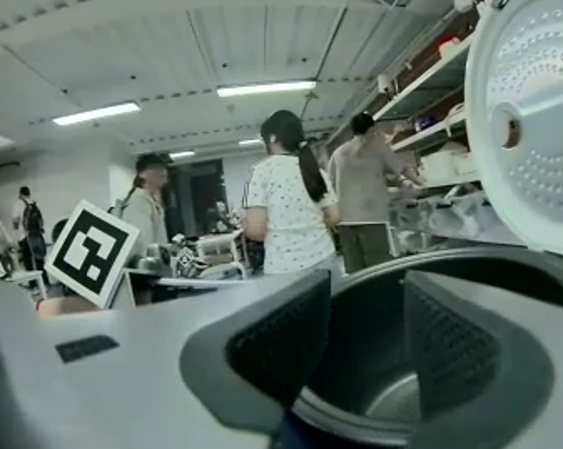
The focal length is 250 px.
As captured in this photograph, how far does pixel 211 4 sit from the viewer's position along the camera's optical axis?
1508 mm

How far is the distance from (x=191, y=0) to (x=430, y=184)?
2396 mm

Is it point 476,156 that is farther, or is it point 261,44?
point 261,44

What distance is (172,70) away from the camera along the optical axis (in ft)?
8.980

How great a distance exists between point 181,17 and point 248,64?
111.0 cm

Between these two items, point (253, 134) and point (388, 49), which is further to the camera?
point (253, 134)

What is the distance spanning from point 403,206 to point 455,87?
1229mm

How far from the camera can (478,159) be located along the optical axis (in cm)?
24.7

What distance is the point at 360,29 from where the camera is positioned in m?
2.111

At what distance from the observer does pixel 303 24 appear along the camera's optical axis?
2.049m

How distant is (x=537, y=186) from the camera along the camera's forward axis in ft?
0.530

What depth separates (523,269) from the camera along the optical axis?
0.544 feet

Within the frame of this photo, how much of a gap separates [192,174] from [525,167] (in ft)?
19.423

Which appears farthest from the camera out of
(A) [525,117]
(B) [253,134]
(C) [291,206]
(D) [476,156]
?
(B) [253,134]

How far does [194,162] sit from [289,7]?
425.5 centimetres

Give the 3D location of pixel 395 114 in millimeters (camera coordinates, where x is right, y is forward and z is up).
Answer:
(1159, 2275, 1137)

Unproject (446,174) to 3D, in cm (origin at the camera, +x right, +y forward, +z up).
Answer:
(119.6, 155.7, 32.1)

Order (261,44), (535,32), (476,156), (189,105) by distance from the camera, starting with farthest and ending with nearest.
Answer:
(189,105)
(261,44)
(476,156)
(535,32)

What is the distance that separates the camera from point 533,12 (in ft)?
0.293

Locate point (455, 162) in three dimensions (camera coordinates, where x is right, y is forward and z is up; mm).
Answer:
(1243, 1497, 400)

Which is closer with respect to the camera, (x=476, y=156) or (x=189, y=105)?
(x=476, y=156)

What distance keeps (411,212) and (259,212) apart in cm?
152.7

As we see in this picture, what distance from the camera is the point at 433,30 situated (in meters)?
1.619
